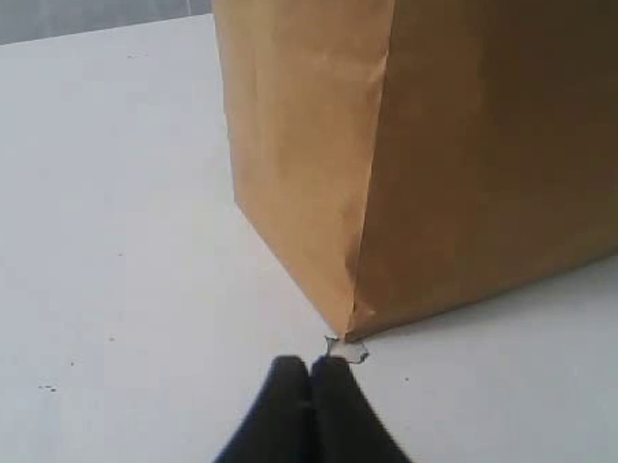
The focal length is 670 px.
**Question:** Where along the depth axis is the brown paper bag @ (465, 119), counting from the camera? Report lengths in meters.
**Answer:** 0.260 meters

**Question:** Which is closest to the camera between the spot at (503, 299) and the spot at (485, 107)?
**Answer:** The spot at (485, 107)

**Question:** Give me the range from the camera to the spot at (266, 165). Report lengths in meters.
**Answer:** 0.330 meters

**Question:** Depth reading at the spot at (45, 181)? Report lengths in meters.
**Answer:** 0.452 meters

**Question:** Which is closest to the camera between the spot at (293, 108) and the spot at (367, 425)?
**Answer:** The spot at (367, 425)

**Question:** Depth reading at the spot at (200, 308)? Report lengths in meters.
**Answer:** 0.343 meters

